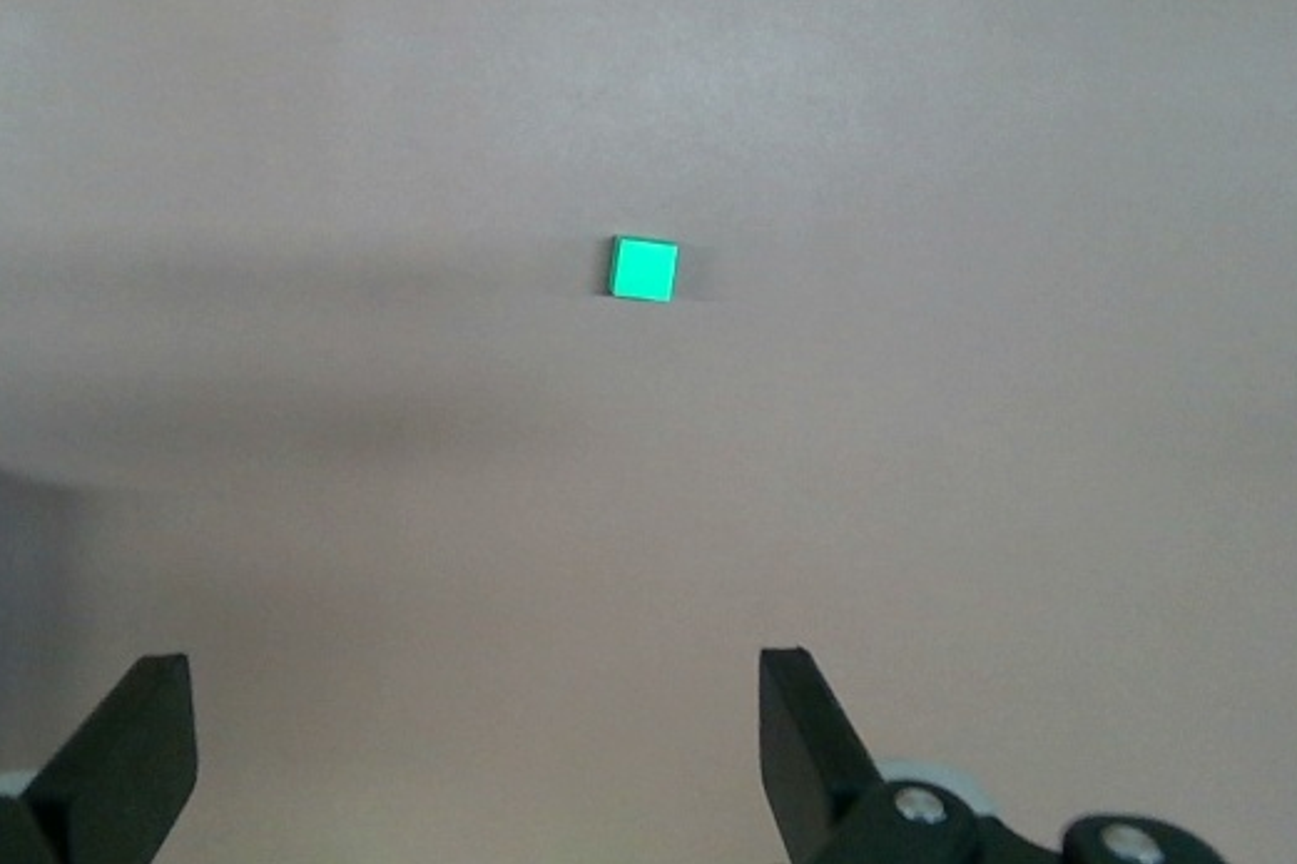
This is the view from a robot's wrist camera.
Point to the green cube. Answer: 646,265
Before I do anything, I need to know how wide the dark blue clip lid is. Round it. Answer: This photo doesn't show any dark blue clip lid.
